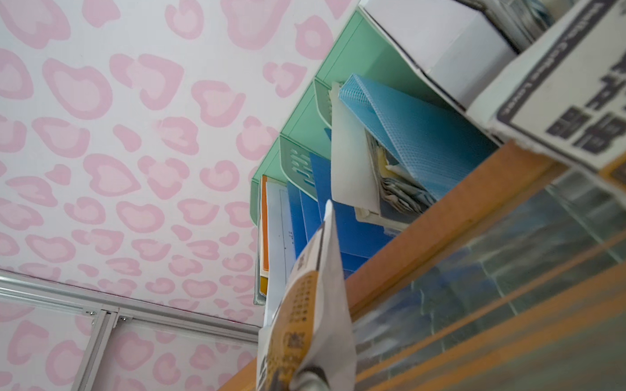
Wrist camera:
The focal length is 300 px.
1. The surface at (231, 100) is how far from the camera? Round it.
0.38 m
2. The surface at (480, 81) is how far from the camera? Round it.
0.21 m
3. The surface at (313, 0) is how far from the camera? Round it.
0.33 m
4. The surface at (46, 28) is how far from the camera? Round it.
0.31 m
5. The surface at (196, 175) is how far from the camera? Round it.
0.44 m
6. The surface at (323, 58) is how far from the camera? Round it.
0.36 m
